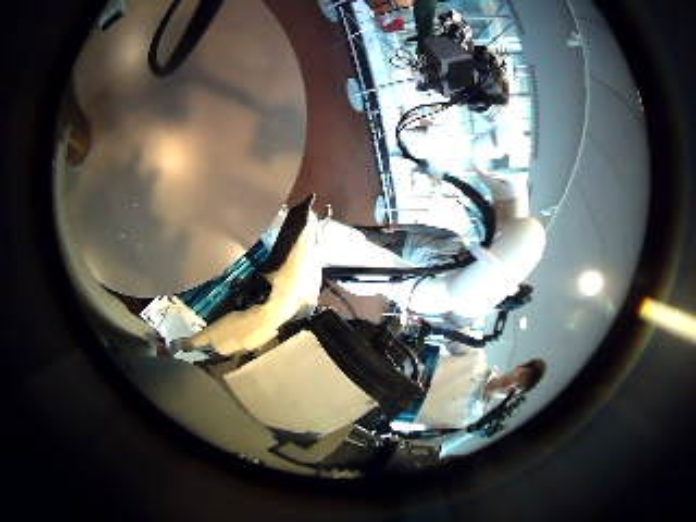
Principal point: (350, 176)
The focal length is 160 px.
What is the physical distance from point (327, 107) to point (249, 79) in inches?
68.41

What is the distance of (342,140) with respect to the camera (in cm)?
227.5

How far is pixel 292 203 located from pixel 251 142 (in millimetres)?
1145

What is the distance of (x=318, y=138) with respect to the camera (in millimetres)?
1830

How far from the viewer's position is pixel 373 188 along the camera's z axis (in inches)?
123.41

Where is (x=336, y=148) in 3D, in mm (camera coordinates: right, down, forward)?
(-189, -360, 2115)

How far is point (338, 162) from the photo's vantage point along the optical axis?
2156 millimetres

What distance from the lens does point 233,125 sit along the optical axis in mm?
347

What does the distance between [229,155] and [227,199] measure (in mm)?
105

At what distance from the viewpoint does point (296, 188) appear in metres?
1.52

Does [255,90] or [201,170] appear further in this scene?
[255,90]

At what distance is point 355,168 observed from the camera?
2567 mm

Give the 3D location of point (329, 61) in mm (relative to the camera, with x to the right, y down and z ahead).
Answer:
(-305, -1661, 2069)

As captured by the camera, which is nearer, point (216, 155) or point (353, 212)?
point (216, 155)

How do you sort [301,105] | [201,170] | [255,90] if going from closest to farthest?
1. [201,170]
2. [255,90]
3. [301,105]

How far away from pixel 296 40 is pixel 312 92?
0.68 meters

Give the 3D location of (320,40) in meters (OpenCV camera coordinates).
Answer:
(-0.424, -1.945, 1.890)

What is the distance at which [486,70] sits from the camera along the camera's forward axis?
0.19 metres

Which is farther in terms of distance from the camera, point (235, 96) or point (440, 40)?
point (235, 96)

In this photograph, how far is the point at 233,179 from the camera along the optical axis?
13.80 inches

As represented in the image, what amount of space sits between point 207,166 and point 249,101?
20.8cm

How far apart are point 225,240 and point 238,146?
23.2cm

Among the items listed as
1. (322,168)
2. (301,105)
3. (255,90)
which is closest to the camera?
(255,90)
